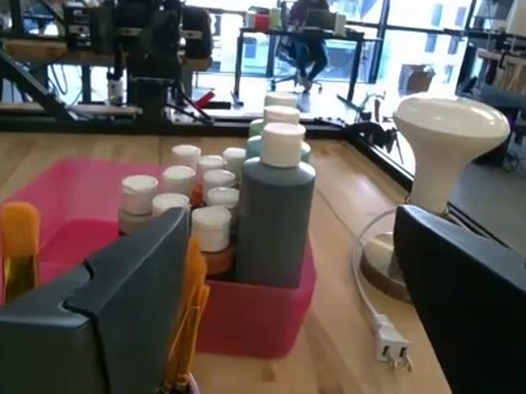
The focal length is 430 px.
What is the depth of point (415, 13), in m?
4.54
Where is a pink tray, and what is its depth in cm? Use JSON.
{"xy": [253, 316], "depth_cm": 28.4}
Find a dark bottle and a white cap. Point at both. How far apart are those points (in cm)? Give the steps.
Dark bottle: pixel (279, 178), depth ≈ 26.3 cm
White cap: pixel (282, 137), depth ≈ 26.2 cm
Offset across the image ≈ 2.5 cm
Depth offset = 26.3 − 26.2 = 0.1 cm
Total distance = √(offset across the image² + depth offset²) = √(2.5² + 0.1²) = 2.5 cm
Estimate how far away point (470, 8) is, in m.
4.04
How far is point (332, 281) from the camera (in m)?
0.40
